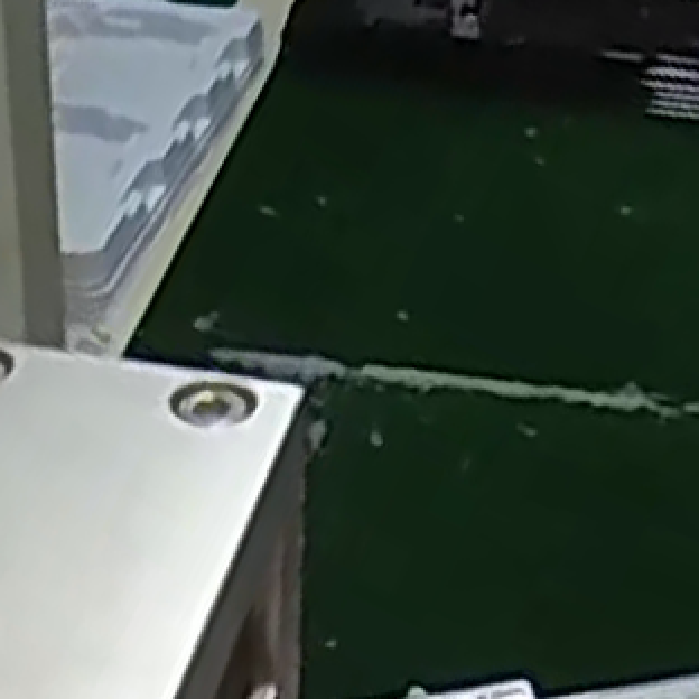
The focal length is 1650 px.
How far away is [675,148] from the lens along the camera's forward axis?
854 millimetres

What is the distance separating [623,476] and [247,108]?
1.003ft

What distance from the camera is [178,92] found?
82.1cm

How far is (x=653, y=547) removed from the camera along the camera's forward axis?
586 millimetres

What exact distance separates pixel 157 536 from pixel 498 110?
68.4 centimetres

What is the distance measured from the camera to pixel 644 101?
2.840ft

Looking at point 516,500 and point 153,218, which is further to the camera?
point 153,218

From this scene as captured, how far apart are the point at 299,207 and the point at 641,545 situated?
0.255 metres

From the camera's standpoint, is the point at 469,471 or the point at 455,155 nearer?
the point at 469,471

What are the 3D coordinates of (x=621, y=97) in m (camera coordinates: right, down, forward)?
(0.144, -0.133, 0.866)

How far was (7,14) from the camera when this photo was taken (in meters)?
0.478

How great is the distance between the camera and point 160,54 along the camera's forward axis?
2.788 feet

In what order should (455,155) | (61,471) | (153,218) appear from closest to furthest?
(61,471), (153,218), (455,155)

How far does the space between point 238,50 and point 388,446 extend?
301 mm

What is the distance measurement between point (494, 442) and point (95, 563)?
0.444 metres

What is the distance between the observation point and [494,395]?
63.0 cm

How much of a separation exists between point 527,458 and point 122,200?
214mm

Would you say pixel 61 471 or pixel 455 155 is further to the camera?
pixel 455 155

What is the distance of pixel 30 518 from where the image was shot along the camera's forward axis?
17.4 centimetres

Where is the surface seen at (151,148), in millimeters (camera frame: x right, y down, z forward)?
(-88, -89, 737)

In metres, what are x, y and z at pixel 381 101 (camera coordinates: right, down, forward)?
(0.016, -0.124, 0.823)

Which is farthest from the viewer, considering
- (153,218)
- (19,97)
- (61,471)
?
(153,218)

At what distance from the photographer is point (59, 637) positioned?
16.0 centimetres
